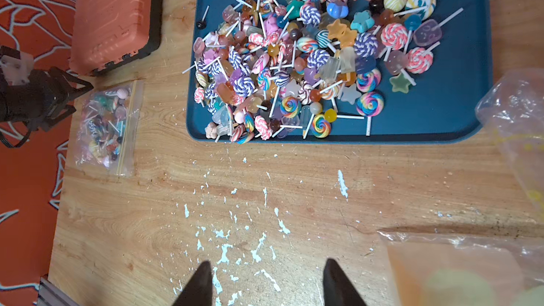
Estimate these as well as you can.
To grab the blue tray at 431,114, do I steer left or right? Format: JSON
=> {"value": "right"}
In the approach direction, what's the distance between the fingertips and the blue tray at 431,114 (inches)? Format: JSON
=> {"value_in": 6.3}
